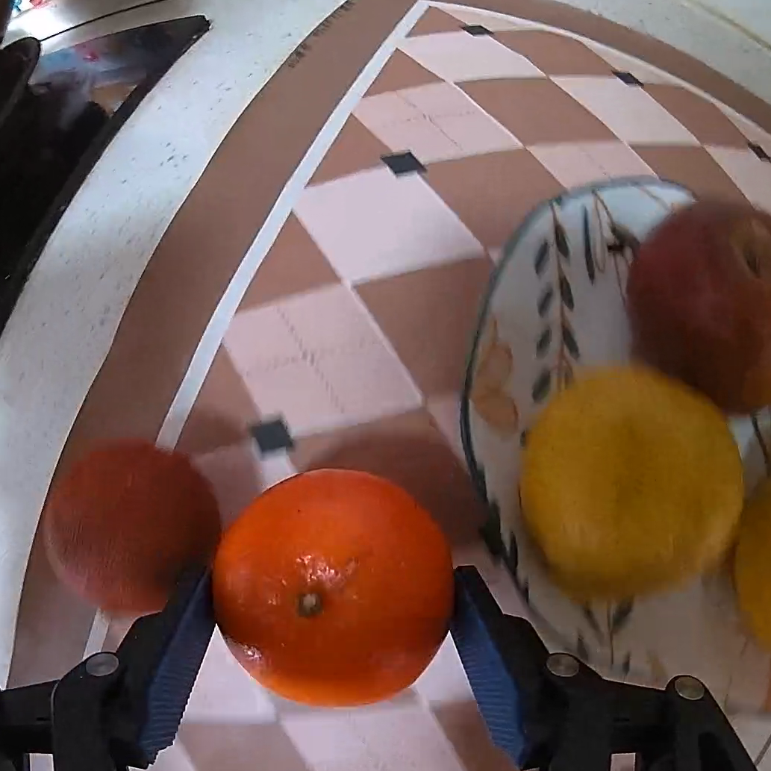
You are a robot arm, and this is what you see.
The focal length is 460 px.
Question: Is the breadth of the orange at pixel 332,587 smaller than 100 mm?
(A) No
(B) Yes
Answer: B

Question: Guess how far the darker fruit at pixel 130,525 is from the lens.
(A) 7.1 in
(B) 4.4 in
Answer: B

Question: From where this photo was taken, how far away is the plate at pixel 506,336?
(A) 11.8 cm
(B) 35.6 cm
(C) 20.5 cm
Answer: A

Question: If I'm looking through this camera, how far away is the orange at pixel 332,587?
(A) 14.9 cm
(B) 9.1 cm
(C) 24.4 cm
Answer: B

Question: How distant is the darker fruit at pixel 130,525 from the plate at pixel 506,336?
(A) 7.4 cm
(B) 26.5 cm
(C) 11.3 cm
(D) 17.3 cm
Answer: C

